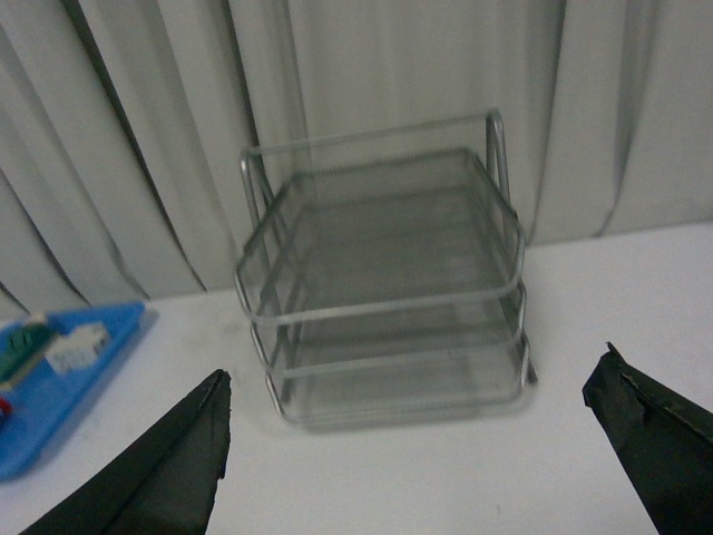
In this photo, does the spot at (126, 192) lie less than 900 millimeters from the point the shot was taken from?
Yes
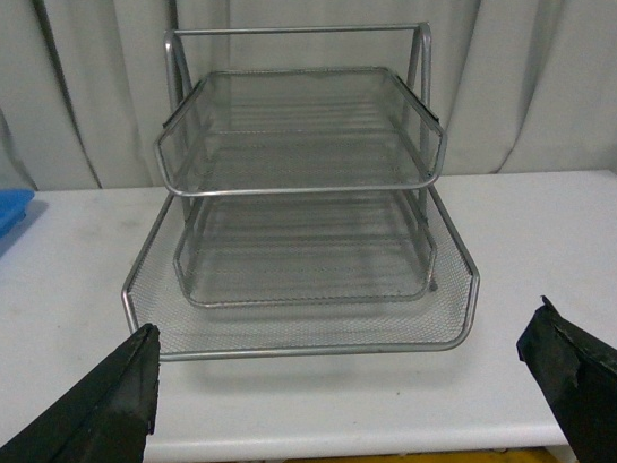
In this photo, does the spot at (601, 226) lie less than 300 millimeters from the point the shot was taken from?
No
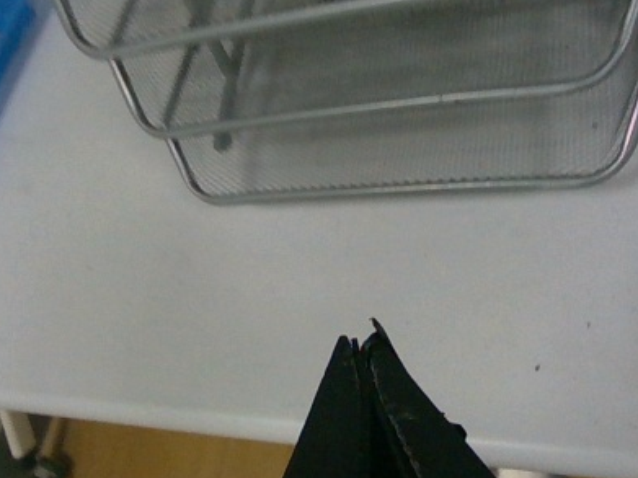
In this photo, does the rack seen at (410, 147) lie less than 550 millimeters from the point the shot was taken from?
Yes
